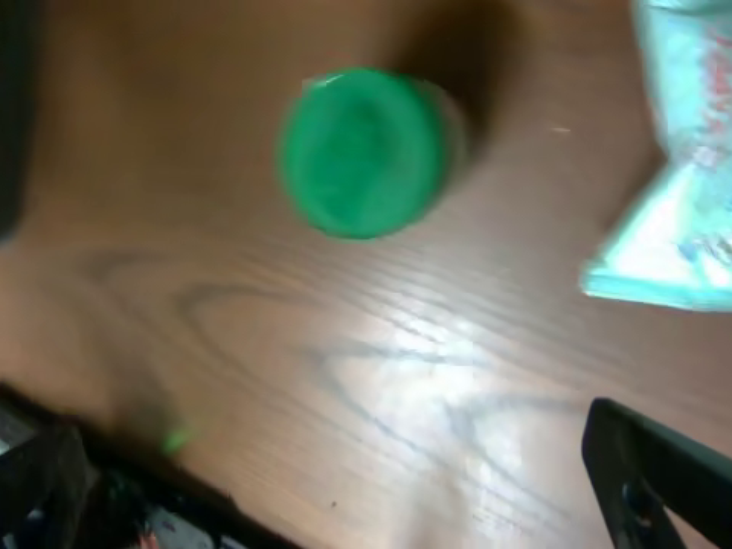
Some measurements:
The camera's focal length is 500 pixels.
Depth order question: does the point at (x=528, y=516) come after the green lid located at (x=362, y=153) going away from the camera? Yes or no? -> Yes
